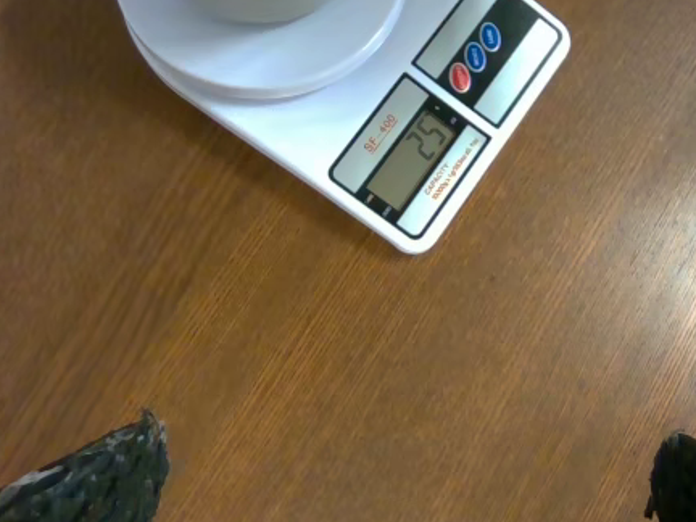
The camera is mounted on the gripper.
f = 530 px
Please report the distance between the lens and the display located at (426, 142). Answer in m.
Around 0.265 m
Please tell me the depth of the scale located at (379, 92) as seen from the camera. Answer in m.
Around 0.263 m
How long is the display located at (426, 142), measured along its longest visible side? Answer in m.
Around 0.050 m
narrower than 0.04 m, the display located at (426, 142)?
Yes
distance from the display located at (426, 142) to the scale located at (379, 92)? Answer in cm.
Around 3.4 cm
